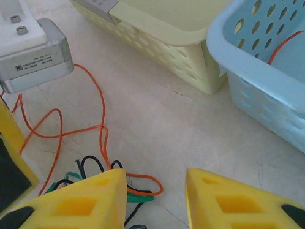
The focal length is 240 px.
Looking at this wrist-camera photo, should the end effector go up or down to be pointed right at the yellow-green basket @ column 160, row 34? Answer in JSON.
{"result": "up"}

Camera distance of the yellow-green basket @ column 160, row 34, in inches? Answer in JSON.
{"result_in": 4.9}

